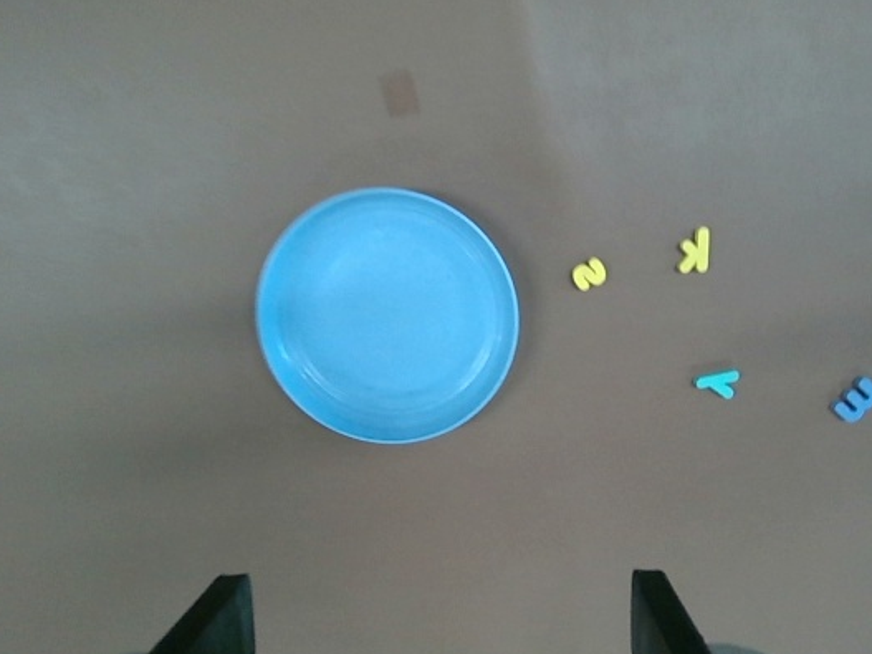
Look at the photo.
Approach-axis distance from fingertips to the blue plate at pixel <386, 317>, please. That'd be 34.5 cm.
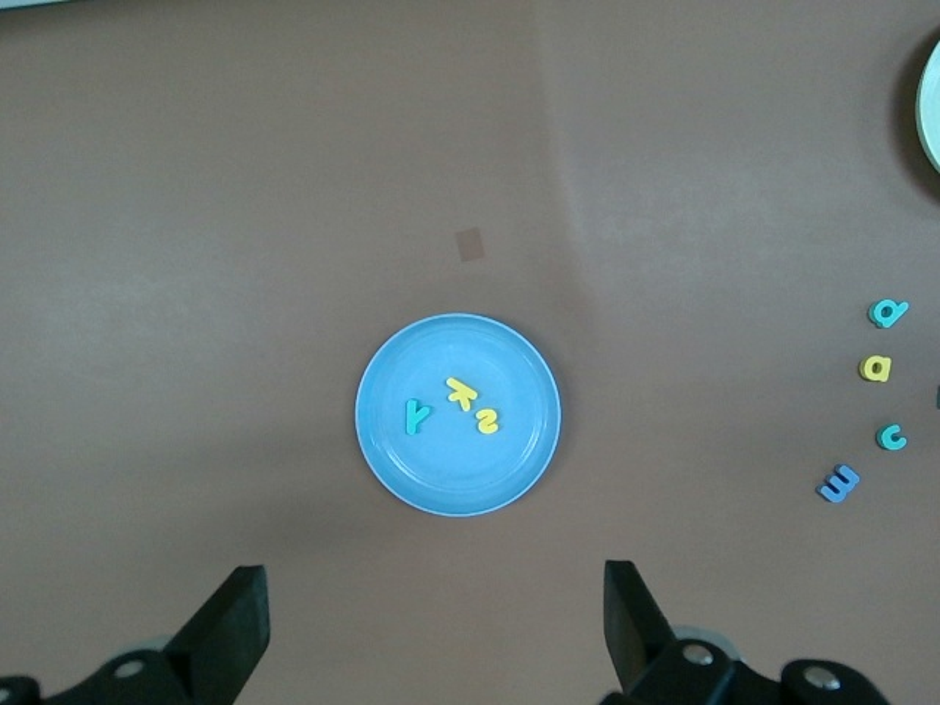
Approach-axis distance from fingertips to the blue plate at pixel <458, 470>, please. That'd be 40.0 cm.
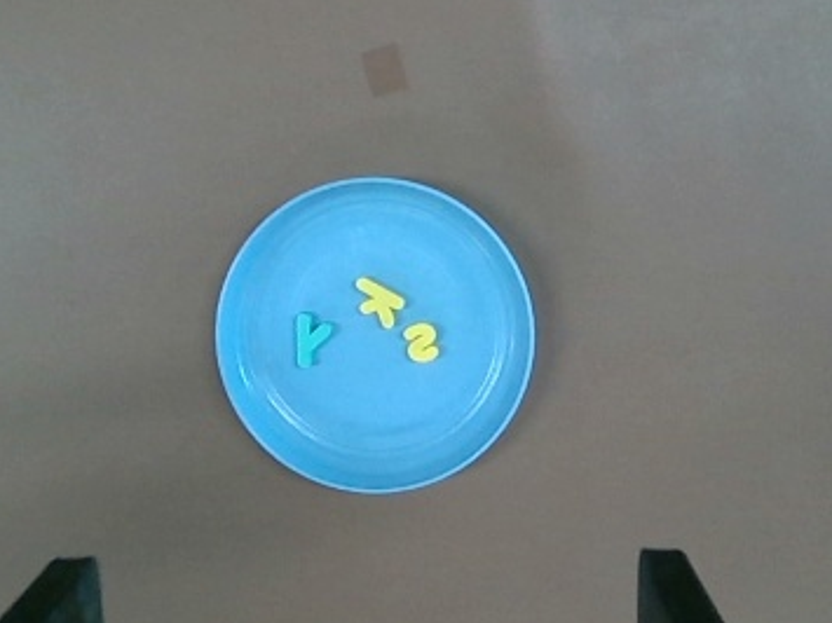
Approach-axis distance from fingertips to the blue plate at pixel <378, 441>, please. That'd be 41.0 cm.
